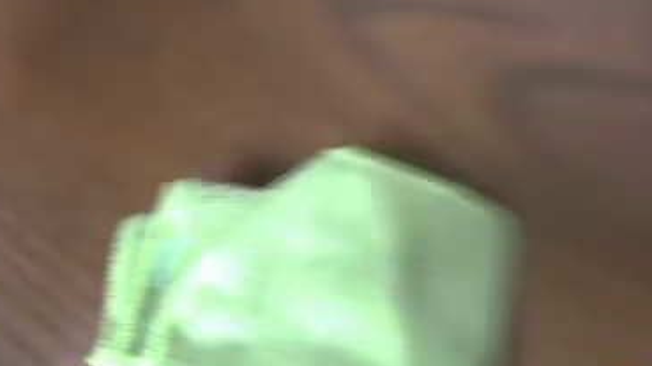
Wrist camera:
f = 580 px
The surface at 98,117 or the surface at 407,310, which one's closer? surface at 407,310
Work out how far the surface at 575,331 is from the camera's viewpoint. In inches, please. 10.1
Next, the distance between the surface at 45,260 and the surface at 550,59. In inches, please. 10.5
